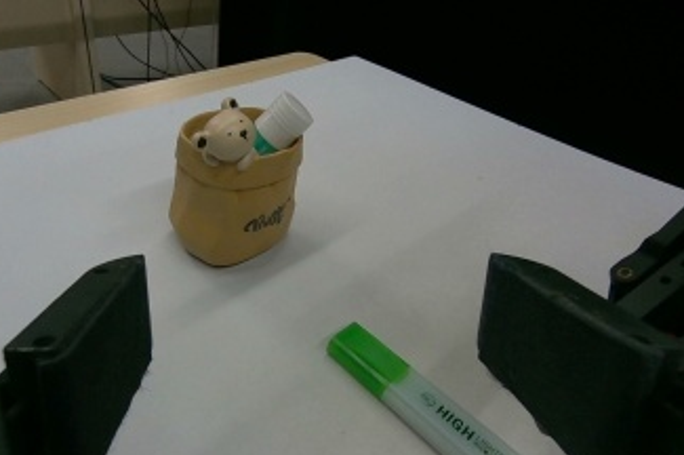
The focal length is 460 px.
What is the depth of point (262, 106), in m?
0.495
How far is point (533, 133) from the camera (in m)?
0.514
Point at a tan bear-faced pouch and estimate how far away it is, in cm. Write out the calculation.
Pixel: (232, 211)
Edge pixels: (174, 182), (293, 201)
Span in the image = √((293 − 174)² + (201 − 182)²) = 121 px
Real span ≈ 7.6 cm
Depth = focal length × real span ÷ span in the image = 460 × 7.6 ÷ 121 = 28.9 cm
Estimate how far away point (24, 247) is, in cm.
29.2
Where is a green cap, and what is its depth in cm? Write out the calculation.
Pixel: (367, 359)
Edge pixels: (339, 334), (394, 383)
Span in the image = √((394 − 339)² + (383 − 334)²) = 74 px
Real span ≈ 3.8 cm
Depth = focal length × real span ÷ span in the image = 460 × 3.8 ÷ 74 = 23.6 cm
